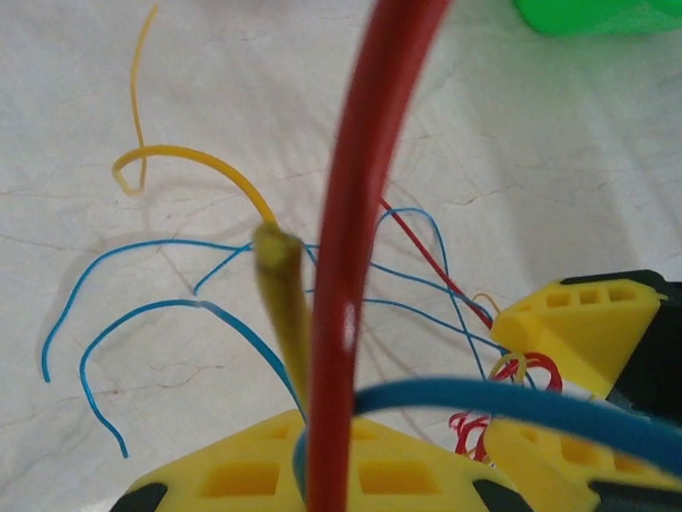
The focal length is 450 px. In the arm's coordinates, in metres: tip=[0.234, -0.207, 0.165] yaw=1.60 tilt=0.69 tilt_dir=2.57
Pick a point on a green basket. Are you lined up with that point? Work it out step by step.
Green basket: pixel (550, 12)
Going straight down, the gripper lands at: (193, 363)
Gap right in the image ~ 0.233 m
Gap up in the image ~ 0.232 m
Image right, in the arm's axes = (cos(yaw), sin(yaw)) = (cos(1.60), sin(1.60)) = (-0.029, 1.000)
Image up, in the arm's axes = (-sin(yaw), cos(yaw)) = (-1.000, -0.029)
Move = gap right * image right + gap up * image up = 0.233 * (-0.029, 1.000) + 0.232 * (-1.000, -0.029) = (-0.239, 0.226) m
Target = tip + move = (0.234, -0.207) + (-0.239, 0.226) = (-0.005, 0.019) m
Length of the move = sqrt((-0.239)**2 + 0.226**2) = 0.329 m
Lined up (within 0.02 m)? 0.329 >= 0.02, so no
